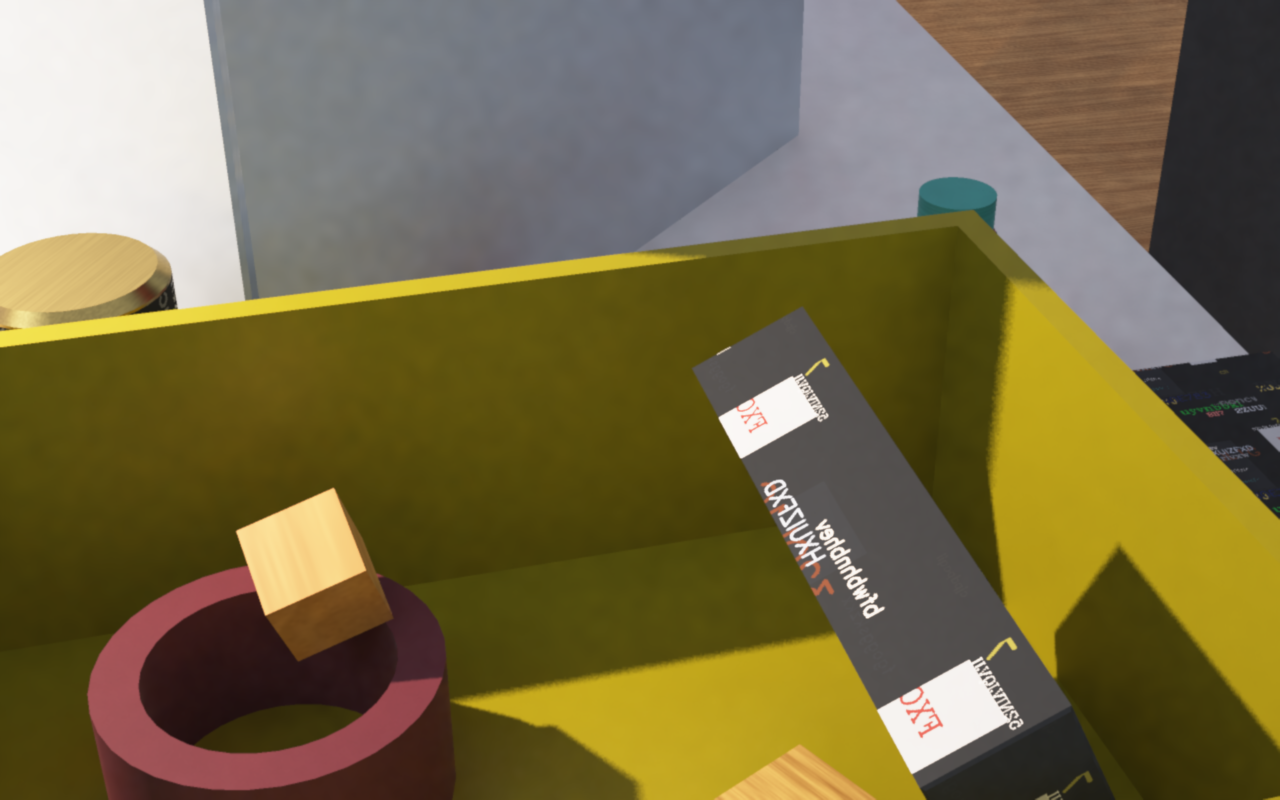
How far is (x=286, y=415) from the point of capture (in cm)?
59.4

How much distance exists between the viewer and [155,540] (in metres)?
0.606

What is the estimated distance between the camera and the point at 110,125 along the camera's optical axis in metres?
0.644

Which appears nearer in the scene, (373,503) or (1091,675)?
(1091,675)

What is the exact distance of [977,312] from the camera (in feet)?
2.028

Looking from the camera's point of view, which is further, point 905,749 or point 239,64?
point 239,64

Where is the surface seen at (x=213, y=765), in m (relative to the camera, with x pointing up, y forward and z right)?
(-0.101, 0.494, -0.118)

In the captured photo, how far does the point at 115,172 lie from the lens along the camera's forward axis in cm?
65.5

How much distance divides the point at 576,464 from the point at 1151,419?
0.209 m

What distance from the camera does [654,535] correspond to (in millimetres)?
659

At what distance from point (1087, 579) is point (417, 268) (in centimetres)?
30.4

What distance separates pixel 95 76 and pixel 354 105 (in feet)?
0.303

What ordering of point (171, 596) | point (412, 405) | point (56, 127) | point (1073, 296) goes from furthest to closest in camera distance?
1. point (1073, 296)
2. point (56, 127)
3. point (412, 405)
4. point (171, 596)

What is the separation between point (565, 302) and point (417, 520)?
0.318 feet

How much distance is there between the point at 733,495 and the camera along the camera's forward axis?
0.659 m

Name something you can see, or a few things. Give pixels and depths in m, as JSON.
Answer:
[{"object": "box", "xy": [896, 579], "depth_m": 0.434}]

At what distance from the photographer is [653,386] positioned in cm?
62.6

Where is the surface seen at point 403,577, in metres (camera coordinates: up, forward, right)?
(-0.064, 0.640, -0.085)
